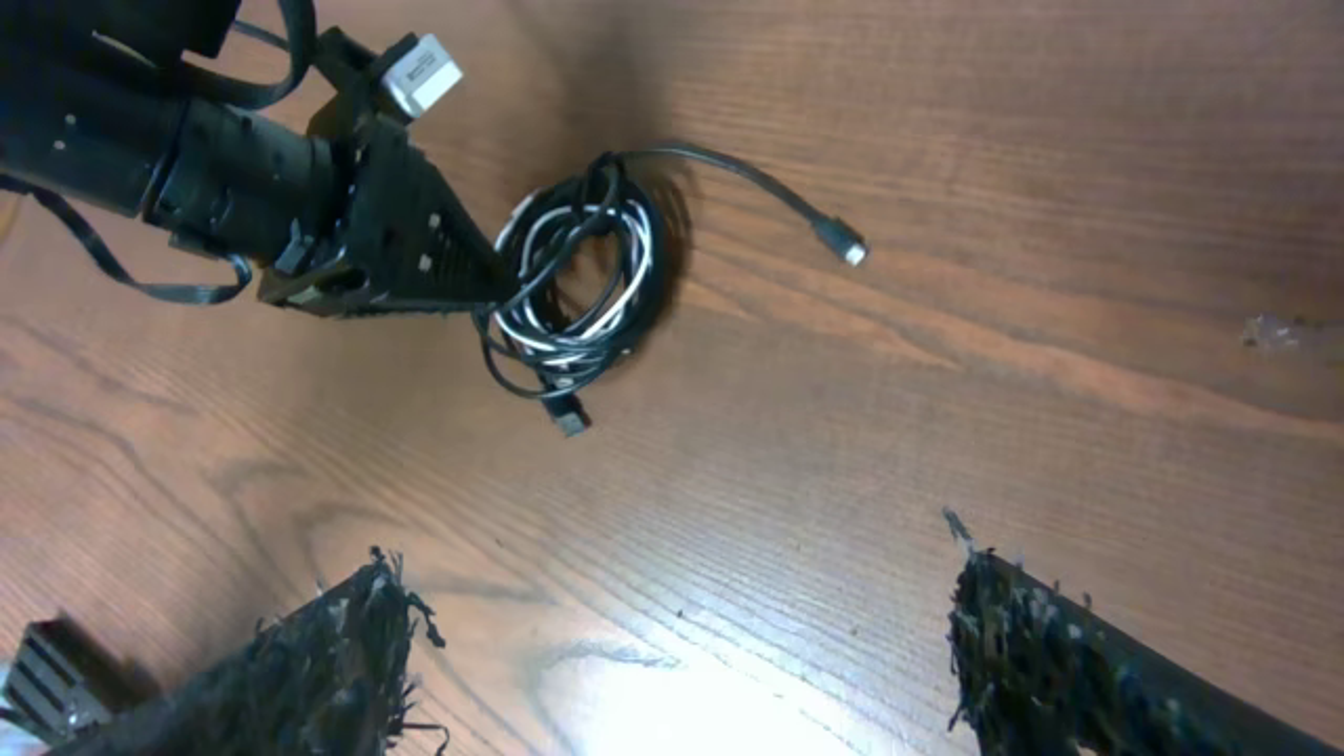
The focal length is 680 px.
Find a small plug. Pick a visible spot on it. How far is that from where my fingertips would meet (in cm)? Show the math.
Where the fingertips would meet: pixel (664, 625), depth ≈ 9.5 cm
Small plug: pixel (843, 240), depth ≈ 34.9 cm
Ahead = object depth − fingertip depth = 34.9 − 9.5 = 25.4 cm
Right of the fingertips ≈ 9.1 cm
Down from the fingertips ≈ -10.4 cm
Total distance = √(ahead² + right² + down²) = √(25.4² + 9.1² + (-10.4)²) = 28.9 cm
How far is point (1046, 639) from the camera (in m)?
0.07
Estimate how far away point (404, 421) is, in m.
0.45
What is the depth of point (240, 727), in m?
0.07
